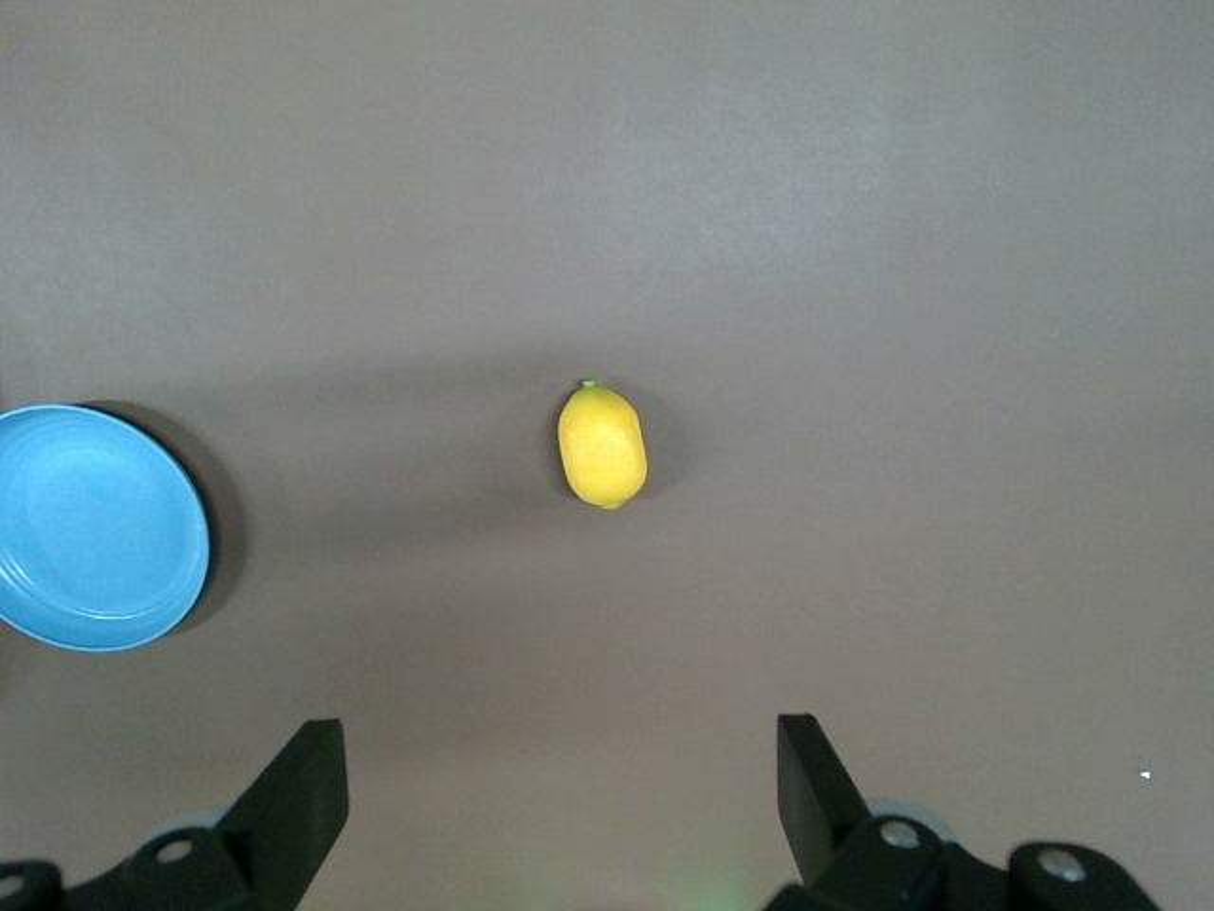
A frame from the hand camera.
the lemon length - 93 mm.
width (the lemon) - 59 mm.
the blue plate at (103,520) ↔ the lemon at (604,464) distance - 398 mm.
